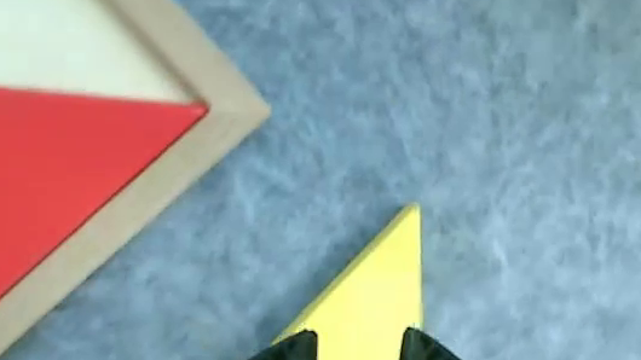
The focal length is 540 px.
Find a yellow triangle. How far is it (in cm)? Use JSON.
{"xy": [359, 317], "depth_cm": 15.2}
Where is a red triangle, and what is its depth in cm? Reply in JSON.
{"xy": [38, 157], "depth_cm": 13.2}
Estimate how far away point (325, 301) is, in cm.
15.0
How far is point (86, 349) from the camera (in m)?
0.158
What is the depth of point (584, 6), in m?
0.135
